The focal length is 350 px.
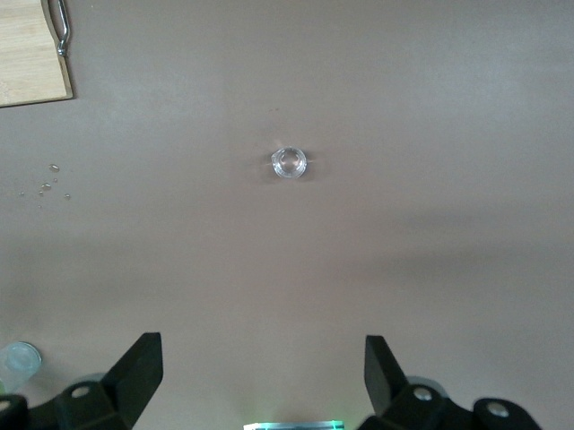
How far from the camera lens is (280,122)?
548mm

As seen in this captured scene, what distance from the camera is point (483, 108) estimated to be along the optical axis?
542 millimetres

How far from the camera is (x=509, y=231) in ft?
1.92

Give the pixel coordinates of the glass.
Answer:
[289,163]

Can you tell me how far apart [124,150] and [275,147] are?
0.25 m

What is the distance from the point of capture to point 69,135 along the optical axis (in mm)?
555

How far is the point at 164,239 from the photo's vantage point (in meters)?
0.59

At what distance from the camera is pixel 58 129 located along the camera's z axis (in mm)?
553

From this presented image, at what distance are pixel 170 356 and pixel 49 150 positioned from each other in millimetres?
413

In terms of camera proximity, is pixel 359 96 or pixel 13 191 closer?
pixel 359 96

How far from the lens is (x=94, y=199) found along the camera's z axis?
0.58 m

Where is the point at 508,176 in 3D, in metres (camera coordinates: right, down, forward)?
(0.360, -0.066, 0.564)

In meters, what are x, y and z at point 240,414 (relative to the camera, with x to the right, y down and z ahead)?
(-0.094, 0.385, 0.669)

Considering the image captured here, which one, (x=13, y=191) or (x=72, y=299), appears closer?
(x=13, y=191)

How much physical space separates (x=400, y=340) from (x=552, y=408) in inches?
13.13

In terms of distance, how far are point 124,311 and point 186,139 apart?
332 mm

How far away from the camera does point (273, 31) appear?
1.704 ft

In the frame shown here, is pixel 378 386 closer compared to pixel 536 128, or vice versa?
pixel 378 386
